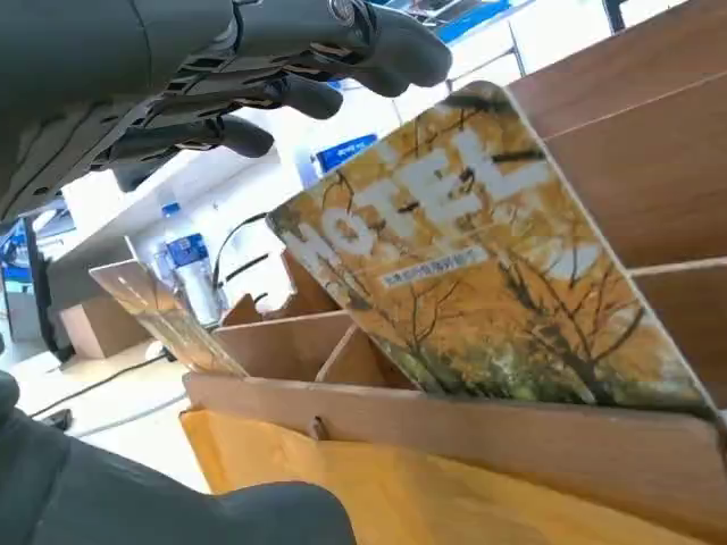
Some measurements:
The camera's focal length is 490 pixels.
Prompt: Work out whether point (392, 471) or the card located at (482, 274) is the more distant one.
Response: Point (392, 471), I'd say.

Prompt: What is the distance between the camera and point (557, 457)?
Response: The depth is 0.085 metres.

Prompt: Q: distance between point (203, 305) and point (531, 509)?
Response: It's about 0.796 metres.

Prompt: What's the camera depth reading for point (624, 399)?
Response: About 0.077 metres from the camera.

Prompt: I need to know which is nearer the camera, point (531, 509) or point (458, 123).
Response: Point (458, 123) is closer.

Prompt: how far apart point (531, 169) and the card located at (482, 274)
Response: About 0.020 metres, straight-line.

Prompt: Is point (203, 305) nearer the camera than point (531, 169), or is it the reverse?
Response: I'd say point (531, 169).

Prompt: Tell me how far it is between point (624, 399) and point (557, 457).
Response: Straight line: 0.016 metres.

